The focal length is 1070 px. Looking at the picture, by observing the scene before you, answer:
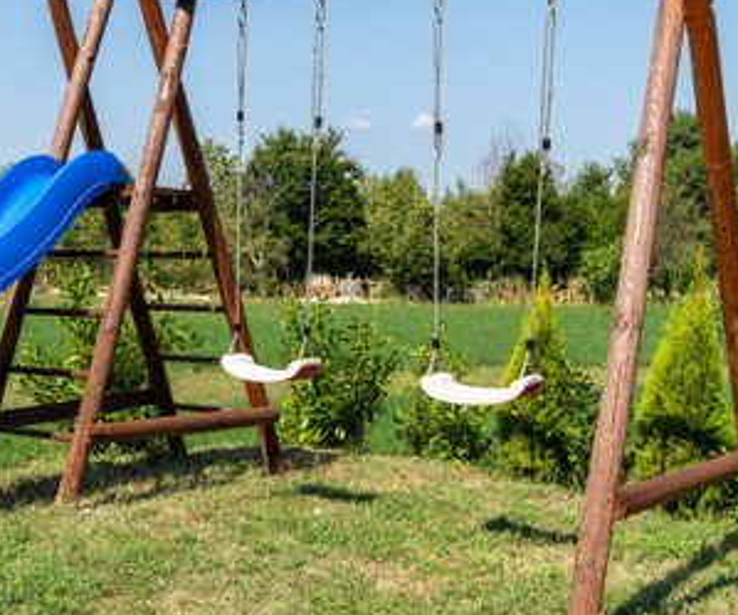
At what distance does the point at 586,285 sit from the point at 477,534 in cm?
4482

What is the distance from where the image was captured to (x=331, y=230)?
44521mm

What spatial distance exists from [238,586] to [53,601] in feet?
2.81

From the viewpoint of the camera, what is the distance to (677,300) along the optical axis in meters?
8.97

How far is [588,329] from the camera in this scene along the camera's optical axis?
97.8 ft

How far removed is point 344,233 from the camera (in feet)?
148

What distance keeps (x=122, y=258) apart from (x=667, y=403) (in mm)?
3648

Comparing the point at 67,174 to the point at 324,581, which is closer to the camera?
the point at 324,581

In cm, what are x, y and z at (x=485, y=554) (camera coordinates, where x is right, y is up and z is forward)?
(59, -127, 561)

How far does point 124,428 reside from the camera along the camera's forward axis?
6130mm

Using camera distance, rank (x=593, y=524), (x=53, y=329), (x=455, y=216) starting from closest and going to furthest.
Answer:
(x=593, y=524) < (x=53, y=329) < (x=455, y=216)

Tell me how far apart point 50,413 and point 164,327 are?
244 cm

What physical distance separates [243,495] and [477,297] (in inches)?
1761

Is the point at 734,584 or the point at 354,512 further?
the point at 354,512

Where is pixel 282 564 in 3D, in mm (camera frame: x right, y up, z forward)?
(-427, -1263, 5234)

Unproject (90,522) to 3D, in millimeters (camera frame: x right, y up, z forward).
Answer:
(-1539, -1189, 5764)

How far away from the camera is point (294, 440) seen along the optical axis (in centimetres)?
895

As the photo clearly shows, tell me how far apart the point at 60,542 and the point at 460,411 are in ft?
13.1

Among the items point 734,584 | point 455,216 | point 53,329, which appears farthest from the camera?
point 455,216

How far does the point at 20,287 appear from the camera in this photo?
6.55 metres

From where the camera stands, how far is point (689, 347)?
7259mm

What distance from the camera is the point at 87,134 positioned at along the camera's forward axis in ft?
22.8
